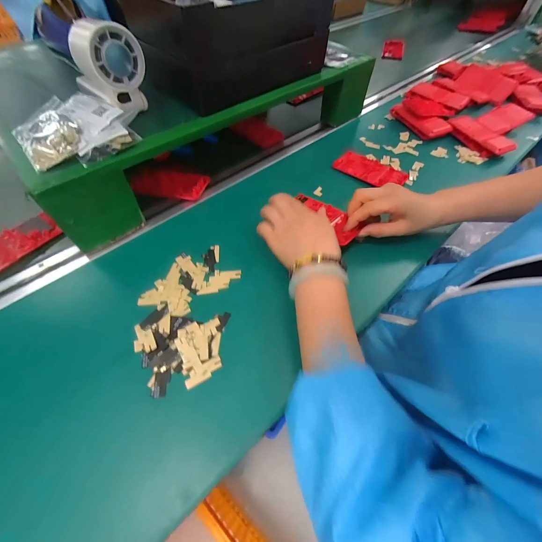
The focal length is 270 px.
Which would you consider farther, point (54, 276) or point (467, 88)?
point (467, 88)

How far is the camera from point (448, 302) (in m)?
0.23

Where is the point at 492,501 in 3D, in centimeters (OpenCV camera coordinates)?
(11.9, 12.4, 14.6)

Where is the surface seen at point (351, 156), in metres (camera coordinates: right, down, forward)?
(0.149, -0.211, 0.501)

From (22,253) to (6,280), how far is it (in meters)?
0.04

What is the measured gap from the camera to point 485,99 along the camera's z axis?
2.026ft

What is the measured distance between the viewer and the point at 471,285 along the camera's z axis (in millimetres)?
219

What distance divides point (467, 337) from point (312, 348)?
118 millimetres

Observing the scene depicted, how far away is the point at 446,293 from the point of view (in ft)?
0.79

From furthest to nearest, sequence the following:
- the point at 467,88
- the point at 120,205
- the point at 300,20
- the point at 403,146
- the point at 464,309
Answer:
1. the point at 467,88
2. the point at 403,146
3. the point at 300,20
4. the point at 120,205
5. the point at 464,309

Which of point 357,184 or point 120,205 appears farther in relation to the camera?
point 357,184

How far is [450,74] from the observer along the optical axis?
2.232ft

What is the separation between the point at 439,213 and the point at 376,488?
305 millimetres

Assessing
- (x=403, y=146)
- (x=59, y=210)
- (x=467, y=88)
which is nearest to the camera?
(x=59, y=210)

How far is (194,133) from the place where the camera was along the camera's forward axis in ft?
1.15

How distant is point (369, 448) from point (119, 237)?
0.38 metres

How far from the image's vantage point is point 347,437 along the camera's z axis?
7.94 inches

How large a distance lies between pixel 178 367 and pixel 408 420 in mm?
220

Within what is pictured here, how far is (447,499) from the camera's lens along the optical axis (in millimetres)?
165

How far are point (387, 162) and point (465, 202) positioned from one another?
20.5 centimetres

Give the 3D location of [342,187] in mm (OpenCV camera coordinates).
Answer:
(124, -145, 470)

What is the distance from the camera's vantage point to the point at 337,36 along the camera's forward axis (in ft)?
3.12

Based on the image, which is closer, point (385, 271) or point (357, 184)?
point (385, 271)
